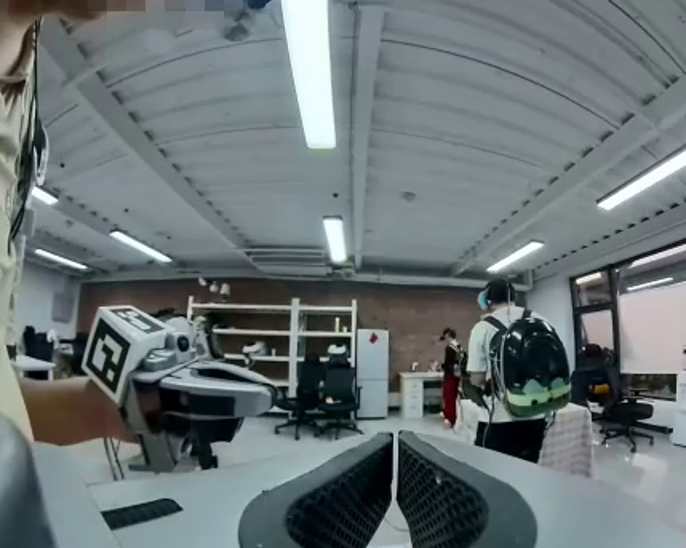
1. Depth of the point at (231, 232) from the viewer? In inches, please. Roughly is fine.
approx. 150 inches
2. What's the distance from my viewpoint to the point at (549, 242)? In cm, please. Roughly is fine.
approx. 309 centimetres
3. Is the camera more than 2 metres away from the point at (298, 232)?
yes
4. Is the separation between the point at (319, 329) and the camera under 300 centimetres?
no
